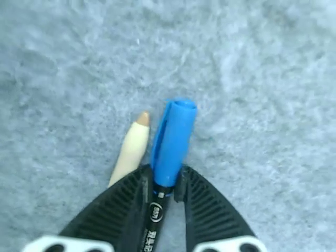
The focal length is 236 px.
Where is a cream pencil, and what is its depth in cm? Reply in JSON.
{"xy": [131, 147], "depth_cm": 10.8}
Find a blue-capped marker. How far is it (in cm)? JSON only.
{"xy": [173, 136], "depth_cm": 10.0}
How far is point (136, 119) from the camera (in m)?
0.11
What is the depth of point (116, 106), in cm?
10.7
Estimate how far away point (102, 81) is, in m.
0.10
